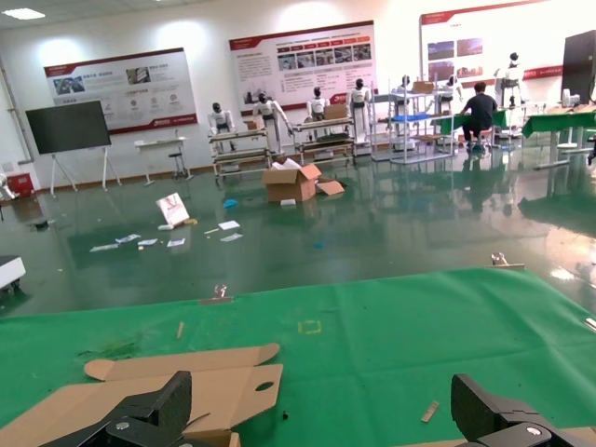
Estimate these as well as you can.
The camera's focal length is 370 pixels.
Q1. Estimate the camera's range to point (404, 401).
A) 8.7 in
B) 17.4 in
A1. B) 17.4 in

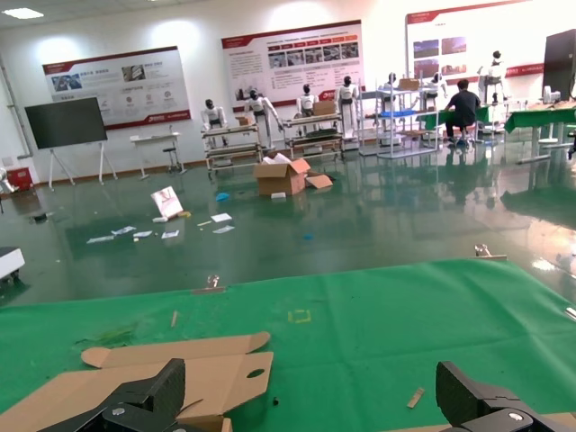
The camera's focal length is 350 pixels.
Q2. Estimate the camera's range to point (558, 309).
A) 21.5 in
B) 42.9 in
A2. A) 21.5 in

